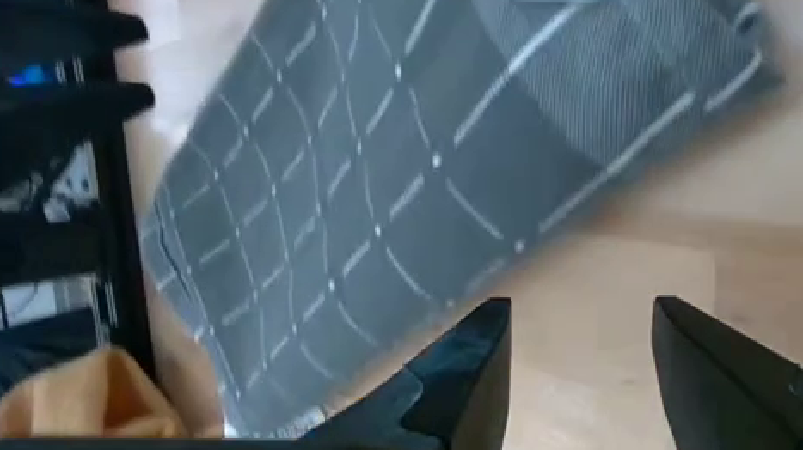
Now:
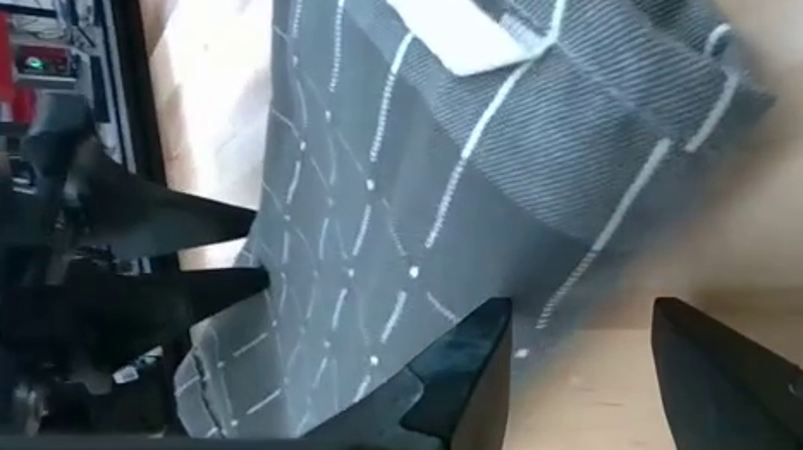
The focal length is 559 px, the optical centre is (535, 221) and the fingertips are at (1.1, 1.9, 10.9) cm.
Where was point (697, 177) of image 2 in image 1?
[707, 128]
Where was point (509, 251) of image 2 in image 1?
[534, 163]
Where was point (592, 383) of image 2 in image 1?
[571, 276]
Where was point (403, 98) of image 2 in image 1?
[451, 1]
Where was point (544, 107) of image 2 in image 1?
[593, 45]
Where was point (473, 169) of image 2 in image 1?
[516, 84]
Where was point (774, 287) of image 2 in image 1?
[742, 221]
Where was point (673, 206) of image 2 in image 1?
[679, 148]
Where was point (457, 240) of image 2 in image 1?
[486, 143]
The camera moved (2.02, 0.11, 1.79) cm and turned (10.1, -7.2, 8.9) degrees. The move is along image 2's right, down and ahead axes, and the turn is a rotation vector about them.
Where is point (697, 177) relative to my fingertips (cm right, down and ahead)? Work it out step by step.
Same point in image 1: (707, 128)
Lens distortion: small
Corrected for the turn = (707, 128) rotated by (-10.1, 7.2, -8.9) degrees = (774, 193)
Disparity in x = 774 - 697 = 77 px
Pixels from centre = 774 - 535 = 239 px
Depth = (focal length * move right - pixels from centre * move ahead) / disparity = (559 * 2.02 - 239 * 1.79) / 77 = (1129.18 - 427.81) / 77 = 701.37 / 77 = 9.1 cm
Right of the camera = (x - centre x) * depth / focal length = (697 - 535) * 9.1 / 559 = 2.6 cm
Down from the camera = (y - centre y) * depth / focal length = (177 - 221) * 9.1 / 559 = -0.7 cm
From the fingertips = (right, down, depth) - fingertips = (2.6, -0.7, 9.1) - (1.1, 1.9, 10.9) = (1.5, -2.6, -1.8) cm
Would the fingertips close on that exact spot? no
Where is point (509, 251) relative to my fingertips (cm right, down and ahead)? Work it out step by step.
Same point in image 1: (534, 163)
Lens distortion: small
Corrected for the turn = (534, 163) rotated by (-10.1, 7.2, -8.9) degrees = (603, 257)
Disparity in x = 603 - 509 = 94 px
Pixels from centre = 603 - 535 = 68 px
Depth = (focal length * move right - pixels from centre * move ahead) / disparity = (559 * 2.02 - 68 * 1.79) / 94 = (1129.18 - 121.72) / 94 = 1007.46 / 94 = 10.7 cm
Right of the camera = (x - centre x) * depth / focal length = (509 - 535) * 10.7 / 559 = -0.5 cm
Down from the camera = (y - centre y) * depth / focal length = (251 - 221) * 10.7 / 559 = 0.6 cm
From the fingertips = (right, down, depth) - fingertips = (-0.5, 0.6, 10.7) - (1.1, 1.9, 10.9) = (-1.6, -1.3, -0.2) cm
Would the fingertips close on that exact spot? maybe
